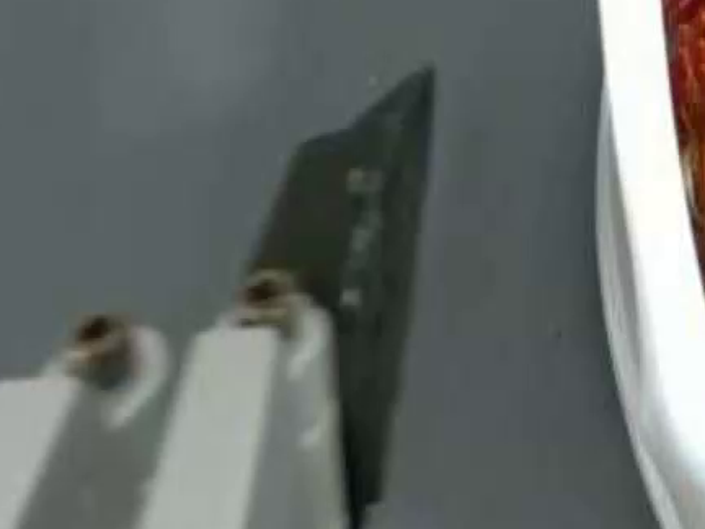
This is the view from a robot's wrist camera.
The distance between the lens and the spot at <624, 523> is 16.5 cm.
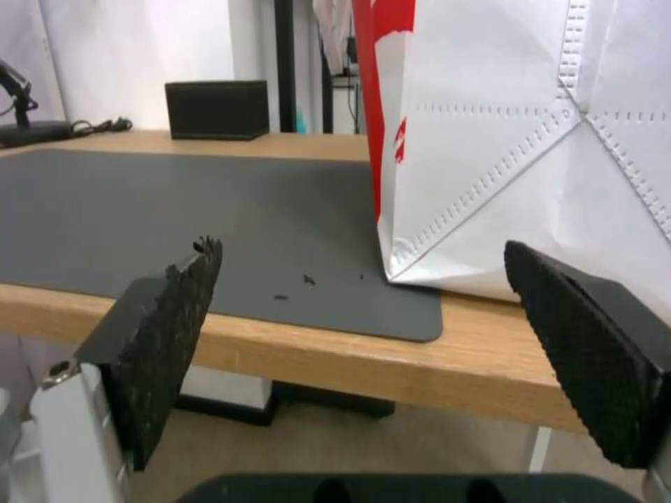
The distance between the lens and the spot at <433, 278> is 25.3 cm.
